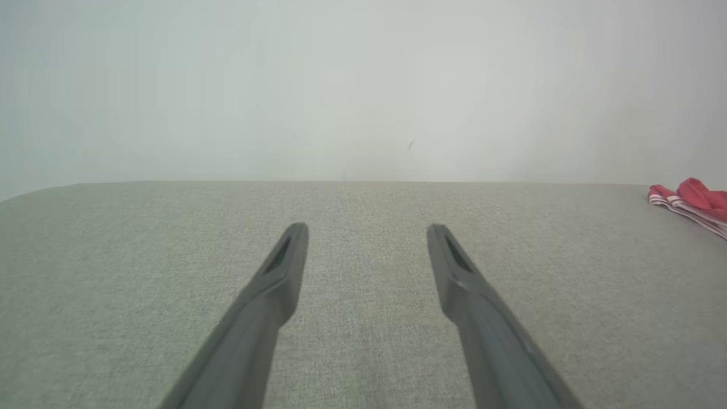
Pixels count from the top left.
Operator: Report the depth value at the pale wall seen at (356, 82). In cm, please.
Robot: 49.3
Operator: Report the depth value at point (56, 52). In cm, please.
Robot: 40.0
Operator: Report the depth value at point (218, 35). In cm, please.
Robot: 42.8
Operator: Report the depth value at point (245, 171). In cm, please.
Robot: 53.3
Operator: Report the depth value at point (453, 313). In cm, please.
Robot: 8.4
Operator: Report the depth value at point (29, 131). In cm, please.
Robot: 44.0
